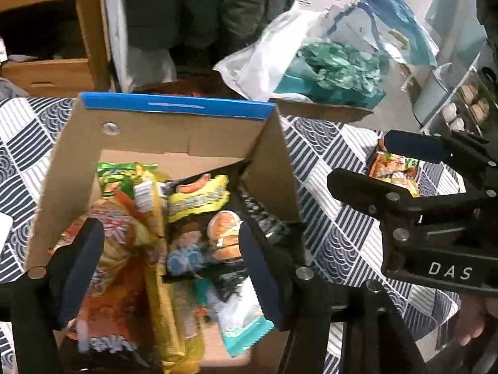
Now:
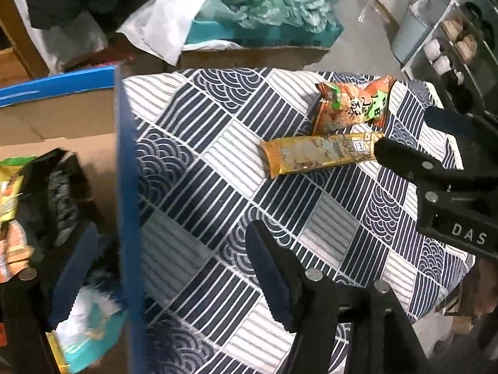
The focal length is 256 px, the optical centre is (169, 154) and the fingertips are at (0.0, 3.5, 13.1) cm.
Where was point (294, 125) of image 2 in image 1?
[357, 169]
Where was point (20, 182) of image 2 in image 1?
[224, 181]
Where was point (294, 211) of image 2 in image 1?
[358, 233]
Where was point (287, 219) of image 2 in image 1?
[354, 238]
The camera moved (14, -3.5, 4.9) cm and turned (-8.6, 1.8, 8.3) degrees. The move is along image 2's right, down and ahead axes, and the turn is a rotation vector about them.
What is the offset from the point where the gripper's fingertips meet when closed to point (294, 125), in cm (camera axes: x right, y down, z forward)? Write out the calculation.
Same point in image 1: (357, 169)
Lens distortion: too large to triangulate
Depth by eye: about 30.2 cm
Right of the camera: about 16.2 cm
Down from the camera: about -3.8 cm
Offset = (right, down, depth) - fingertips = (16.2, -3.8, 30.2) - (0.0, 3.5, 13.1) = (16.2, -7.3, 17.1) cm
Between the fingers? no
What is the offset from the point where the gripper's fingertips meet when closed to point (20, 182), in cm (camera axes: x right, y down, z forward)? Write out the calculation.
Same point in image 1: (224, 181)
Lens distortion: too large to triangulate
Depth by eye: about 15.3 cm
Right of the camera: about -10.2 cm
Down from the camera: about 1.9 cm
Offset = (right, down, depth) - fingertips = (-10.2, 1.9, 15.3) - (0.0, 3.5, 13.1) = (-10.2, -1.6, 2.2) cm
Between the fingers? no
